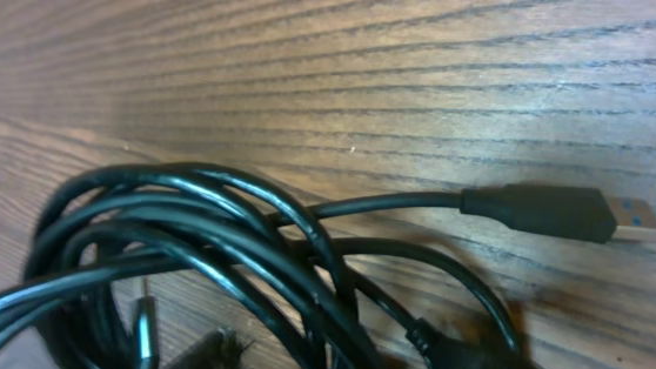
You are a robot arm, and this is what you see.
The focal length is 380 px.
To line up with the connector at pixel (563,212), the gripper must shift right.
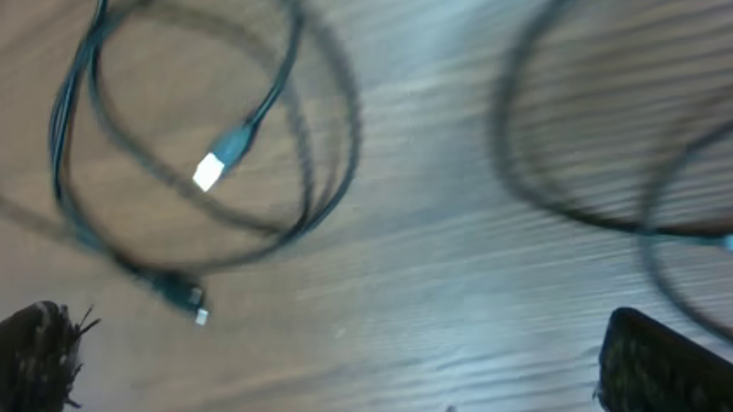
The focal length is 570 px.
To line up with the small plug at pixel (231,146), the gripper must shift left.
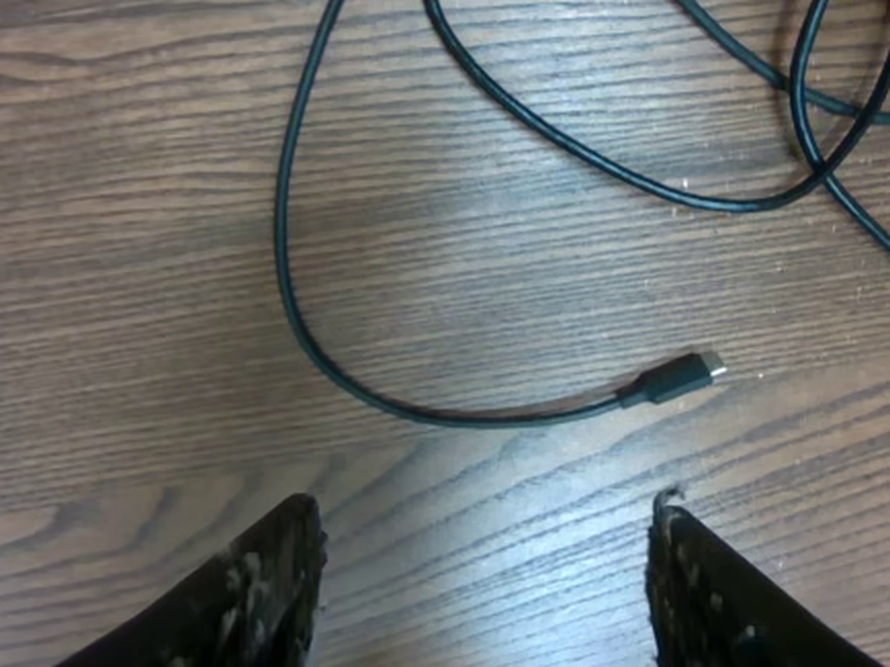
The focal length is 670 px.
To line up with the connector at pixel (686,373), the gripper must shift right.
